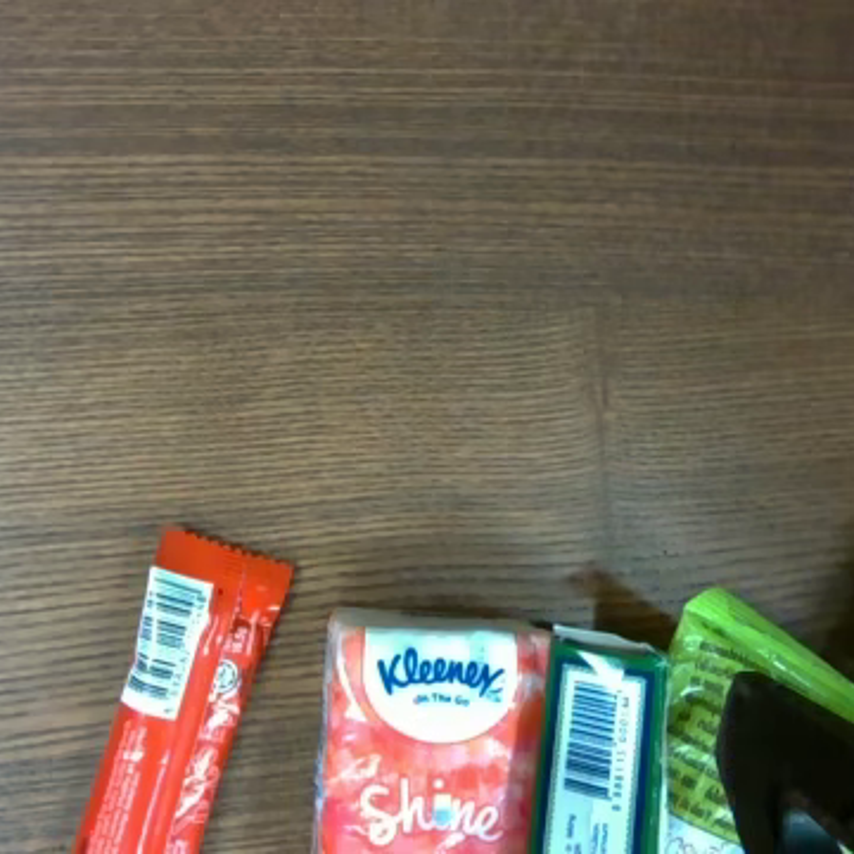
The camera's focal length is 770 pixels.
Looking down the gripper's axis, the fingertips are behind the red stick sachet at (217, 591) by 8.3cm.
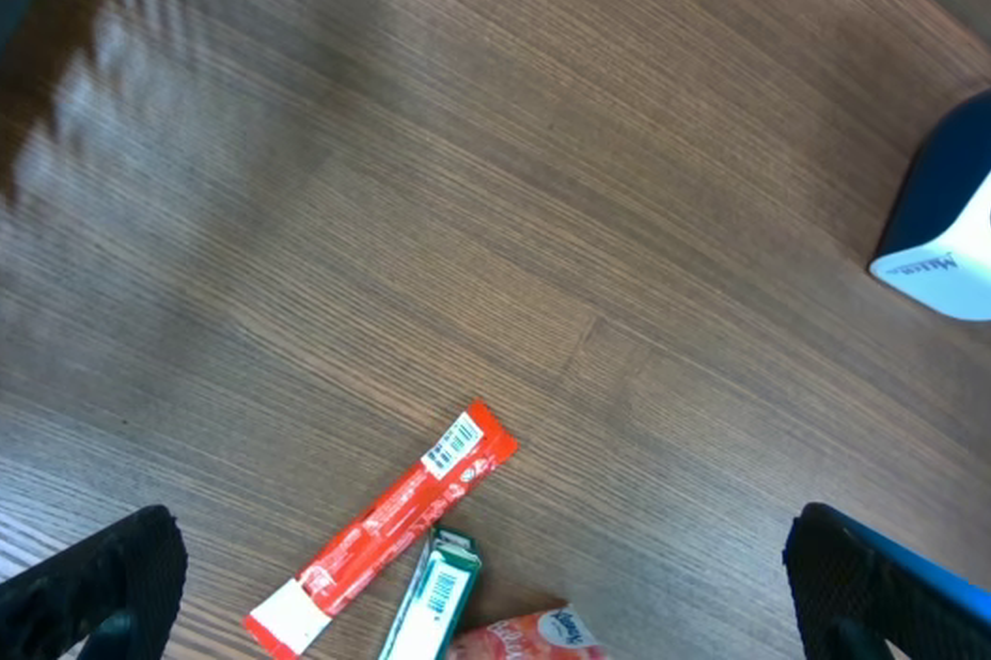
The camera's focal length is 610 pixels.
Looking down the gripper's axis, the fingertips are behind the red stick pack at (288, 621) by 12.7cm.
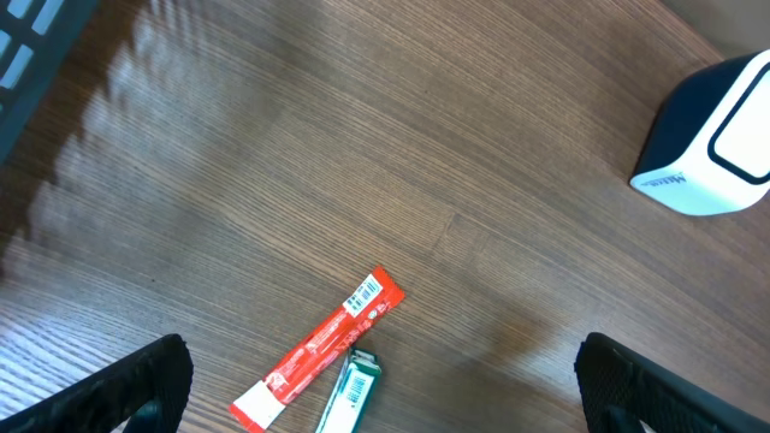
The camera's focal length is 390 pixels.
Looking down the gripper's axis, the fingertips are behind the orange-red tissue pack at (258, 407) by 13.2cm.
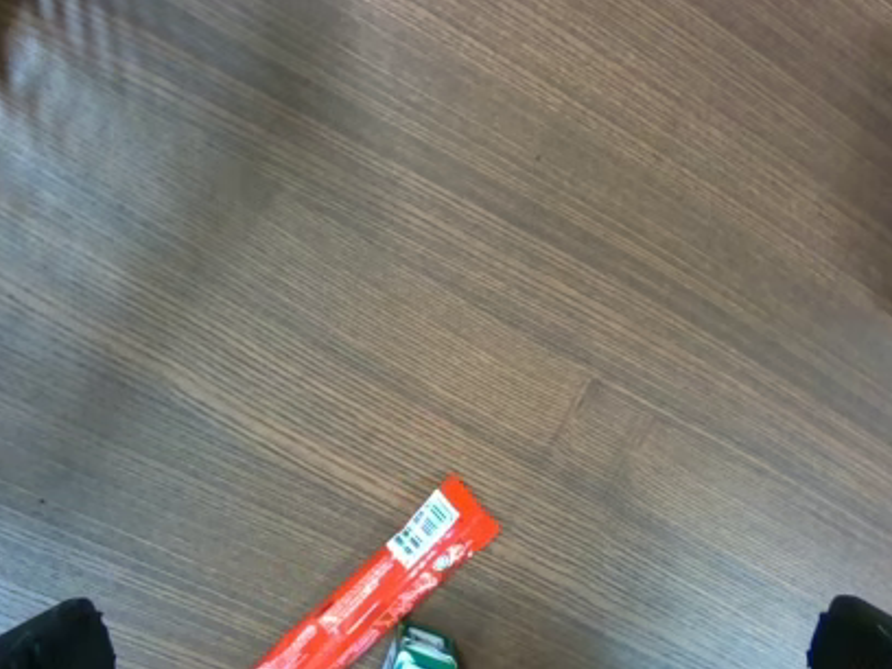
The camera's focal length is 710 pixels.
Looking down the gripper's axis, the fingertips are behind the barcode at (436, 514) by 18.4cm.
